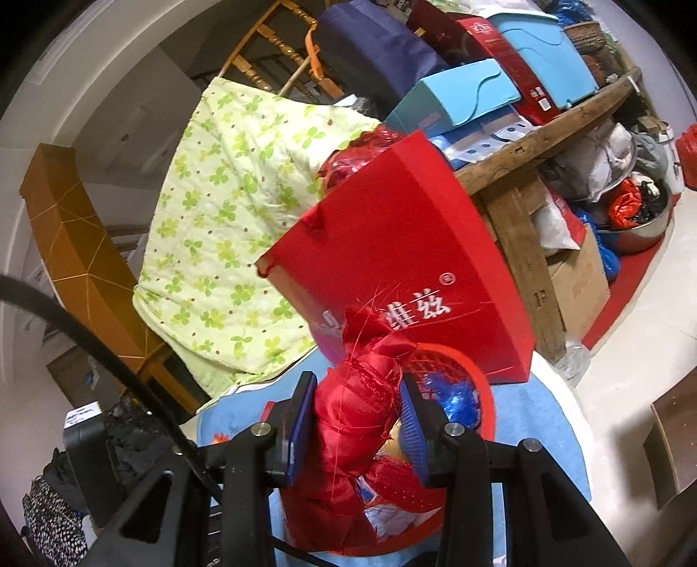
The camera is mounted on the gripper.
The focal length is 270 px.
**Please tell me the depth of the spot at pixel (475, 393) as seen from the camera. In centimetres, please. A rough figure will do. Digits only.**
22

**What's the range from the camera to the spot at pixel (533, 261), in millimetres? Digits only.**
467

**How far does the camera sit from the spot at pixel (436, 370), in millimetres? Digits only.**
278

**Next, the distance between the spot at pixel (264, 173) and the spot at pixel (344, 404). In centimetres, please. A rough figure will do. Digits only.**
89

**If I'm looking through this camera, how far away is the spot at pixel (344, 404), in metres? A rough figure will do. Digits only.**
0.10

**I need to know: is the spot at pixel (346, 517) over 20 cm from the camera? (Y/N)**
N

